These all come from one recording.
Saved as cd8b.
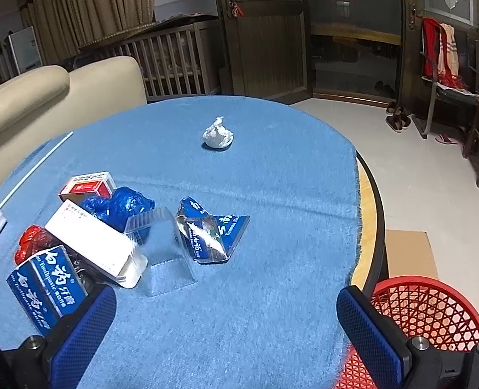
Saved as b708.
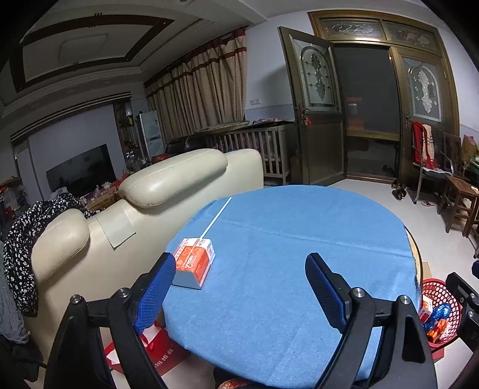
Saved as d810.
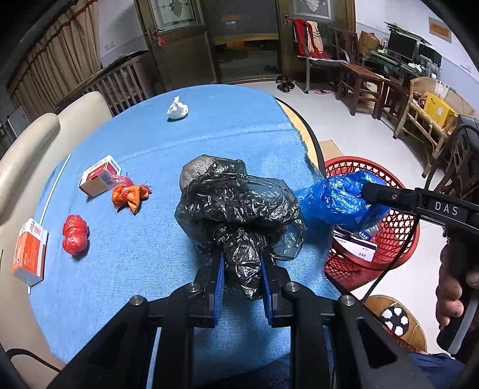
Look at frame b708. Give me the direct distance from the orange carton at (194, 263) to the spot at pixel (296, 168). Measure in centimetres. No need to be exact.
Roughly 204 cm.
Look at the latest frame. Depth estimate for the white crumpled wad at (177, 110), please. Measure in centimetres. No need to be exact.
The camera is 39 cm from the white crumpled wad at (177, 110).
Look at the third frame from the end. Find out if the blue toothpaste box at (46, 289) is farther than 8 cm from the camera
yes
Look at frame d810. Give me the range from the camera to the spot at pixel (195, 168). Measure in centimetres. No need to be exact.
14 cm, roughly.
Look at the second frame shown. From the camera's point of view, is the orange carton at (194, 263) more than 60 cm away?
no
